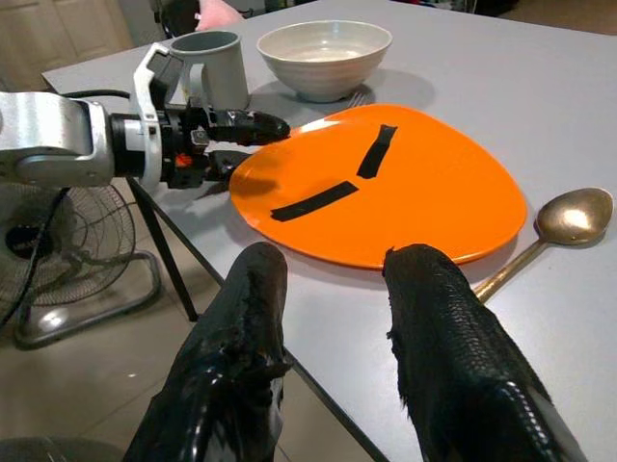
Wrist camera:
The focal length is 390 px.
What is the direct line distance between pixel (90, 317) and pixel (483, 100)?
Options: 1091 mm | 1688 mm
1091 mm
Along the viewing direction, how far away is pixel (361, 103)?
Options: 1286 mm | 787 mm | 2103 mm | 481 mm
481 mm
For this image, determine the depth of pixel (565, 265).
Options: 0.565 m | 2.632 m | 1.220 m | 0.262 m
0.262 m
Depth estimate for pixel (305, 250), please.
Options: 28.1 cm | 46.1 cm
28.1 cm
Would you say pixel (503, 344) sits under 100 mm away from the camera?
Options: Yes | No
Yes
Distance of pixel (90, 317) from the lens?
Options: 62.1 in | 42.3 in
42.3 in
